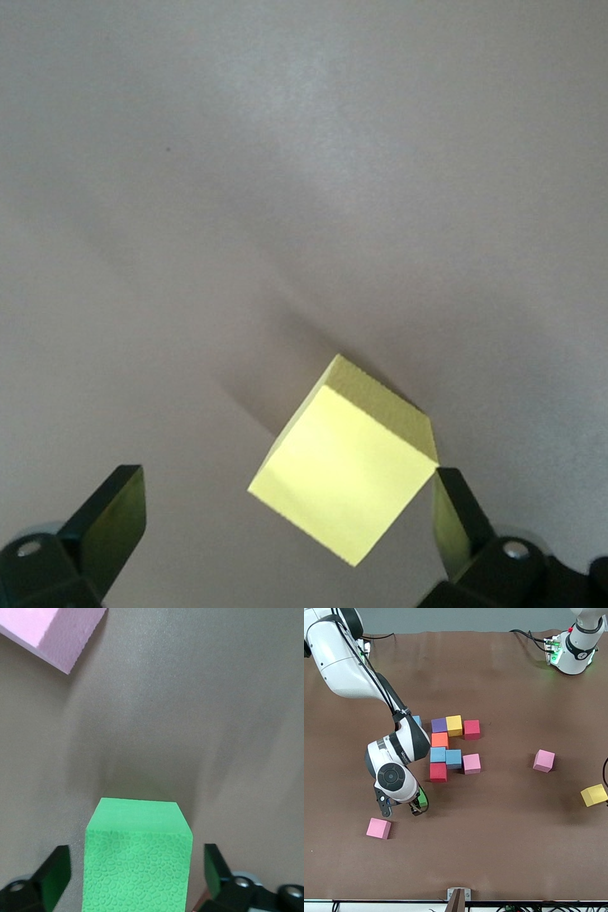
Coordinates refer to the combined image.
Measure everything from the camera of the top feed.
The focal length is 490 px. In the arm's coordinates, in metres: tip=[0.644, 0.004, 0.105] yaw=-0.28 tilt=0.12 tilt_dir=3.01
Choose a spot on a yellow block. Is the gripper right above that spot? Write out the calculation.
Yellow block: pixel (347, 475)
Going straight down, the gripper lands at: (310, 440)
Gap right in the image ≈ 0.016 m
Gap up in the image ≈ -0.016 m
Image right, in the arm's axes = (cos(yaw), sin(yaw)) = (cos(-0.28), sin(-0.28)) = (0.961, -0.276)
Image up, in the arm's axes = (-sin(yaw), cos(yaw)) = (0.276, 0.961)
Move = gap right * image right + gap up * image up = 0.016 * (0.961, -0.276) + (-0.016) * (0.276, 0.961) = (0.011, -0.020) m
New position = tip + move = (0.644, 0.004) + (0.011, -0.020) = (0.655, -0.016) m
Distance to move = sqrt(0.011^2 + (-0.020)^2) = 0.023 m
Lined up (within 0.02 m)? 0.023 >= 0.02, so no
